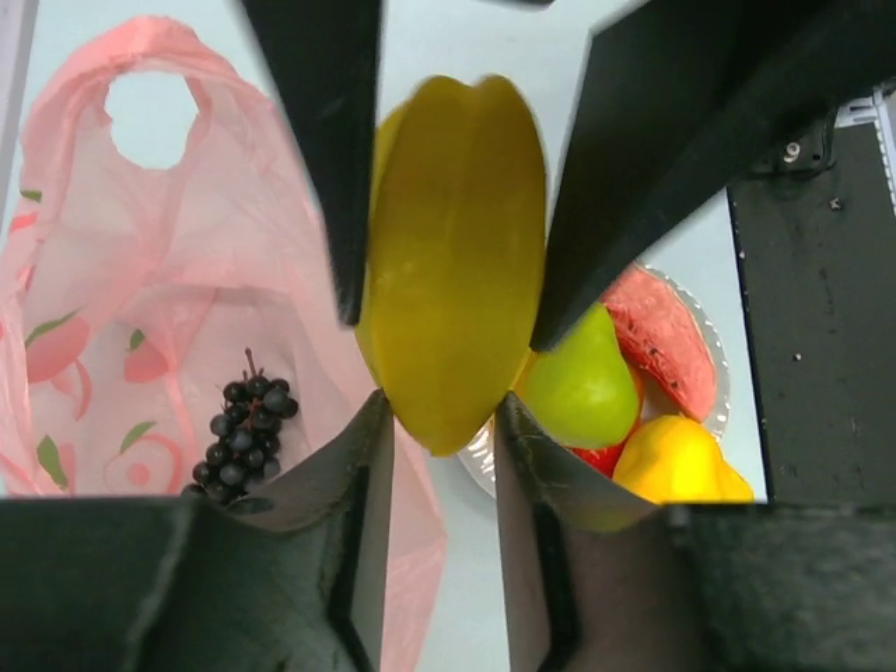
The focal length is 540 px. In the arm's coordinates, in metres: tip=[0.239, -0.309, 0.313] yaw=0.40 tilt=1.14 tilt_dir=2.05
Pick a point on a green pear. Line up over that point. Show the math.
Green pear: pixel (580, 392)
Where the gripper would land: (447, 399)
Offset right in the image: about 0.045 m
Offset up in the image: about 0.024 m
Image right, in the arm's axes = (cos(yaw), sin(yaw)) = (cos(0.40), sin(0.40)) = (0.921, 0.389)
Image up, in the arm's axes = (-sin(yaw), cos(yaw)) = (-0.389, 0.921)
Move = offset right * image right + offset up * image up = 0.045 * (0.921, 0.389) + 0.024 * (-0.389, 0.921) = (0.032, 0.040) m
Goal = tip + move = (0.239, -0.309) + (0.032, 0.040) = (0.271, -0.269) m
Length of the move = sqrt(0.032^2 + 0.040^2) = 0.051 m
Lined up before moving (within 0.02 m)? 0.051 >= 0.02, so no
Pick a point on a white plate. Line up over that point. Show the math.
White plate: pixel (478, 455)
Where the gripper would land: (447, 399)
Offset right in the image: about -0.027 m (as if seen from straight overhead; perspective puts the point's pixel right of the landing spot)
Offset up in the image: about -0.007 m
Image right, in the arm's axes = (cos(yaw), sin(yaw)) = (cos(0.40), sin(0.40)) = (0.921, 0.389)
Image up, in the arm's axes = (-sin(yaw), cos(yaw)) = (-0.389, 0.921)
Move = offset right * image right + offset up * image up = -0.027 * (0.921, 0.389) + (-0.007) * (-0.389, 0.921) = (-0.022, -0.017) m
Goal = tip + move = (0.239, -0.309) + (-0.022, -0.017) = (0.217, -0.326) m
Length of the move = sqrt((-0.022)^2 + (-0.017)^2) = 0.028 m
Lined up before moving (within 0.02 m)? 0.028 >= 0.02, so no
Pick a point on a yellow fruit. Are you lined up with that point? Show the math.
Yellow fruit: pixel (455, 252)
Where the gripper would land: (447, 399)
Offset right in the image: about 0.010 m
Offset up in the image: about 0.025 m
Image right, in the arm's axes = (cos(yaw), sin(yaw)) = (cos(0.40), sin(0.40)) = (0.921, 0.389)
Image up, in the arm's axes = (-sin(yaw), cos(yaw)) = (-0.389, 0.921)
Move = offset right * image right + offset up * image up = 0.010 * (0.921, 0.389) + 0.025 * (-0.389, 0.921) = (-0.001, 0.027) m
Goal = tip + move = (0.239, -0.309) + (-0.001, 0.027) = (0.238, -0.282) m
Length of the move = sqrt((-0.001)^2 + 0.027^2) = 0.027 m
Lined up (within 0.02 m)? 0.027 >= 0.02, so no
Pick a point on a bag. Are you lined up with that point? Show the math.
Bag: pixel (142, 276)
Where the gripper would land: (447, 399)
Offset right in the image: about -0.270 m
Offset up in the image: about 0.124 m
Image right, in the arm's axes = (cos(yaw), sin(yaw)) = (cos(0.40), sin(0.40)) = (0.921, 0.389)
Image up, in the arm's axes = (-sin(yaw), cos(yaw)) = (-0.389, 0.921)
Move = offset right * image right + offset up * image up = -0.270 * (0.921, 0.389) + 0.124 * (-0.389, 0.921) = (-0.297, 0.009) m
Goal = tip + move = (0.239, -0.309) + (-0.297, 0.009) = (-0.058, -0.300) m
Length of the move = sqrt((-0.297)^2 + 0.009^2) = 0.297 m
Lined up (within 0.02 m)? 0.297 >= 0.02, so no
